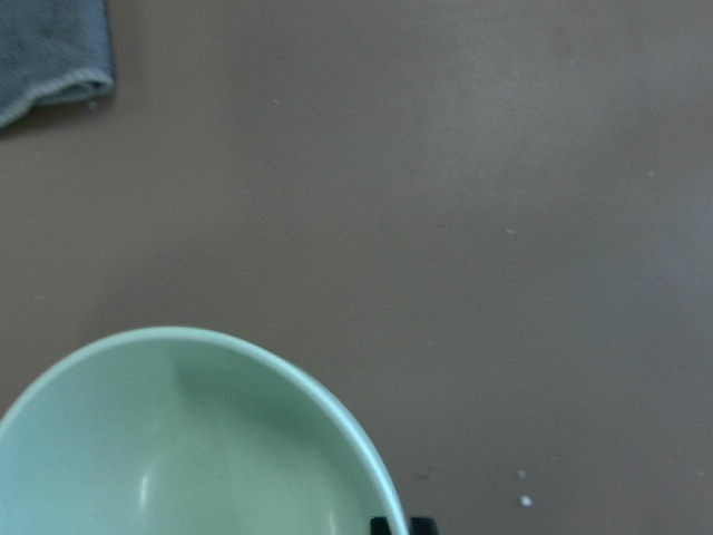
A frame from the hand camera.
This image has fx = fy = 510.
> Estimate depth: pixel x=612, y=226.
roughly 7.8 inches
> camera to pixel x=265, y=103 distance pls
roughly 8.4 inches
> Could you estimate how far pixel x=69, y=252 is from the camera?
roughly 8.2 inches
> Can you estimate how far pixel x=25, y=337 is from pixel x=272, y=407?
roughly 4.2 inches
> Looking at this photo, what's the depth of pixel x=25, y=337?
roughly 8.1 inches
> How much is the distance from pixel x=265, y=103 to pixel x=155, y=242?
roughly 2.9 inches
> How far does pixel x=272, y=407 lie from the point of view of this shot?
roughly 7.5 inches
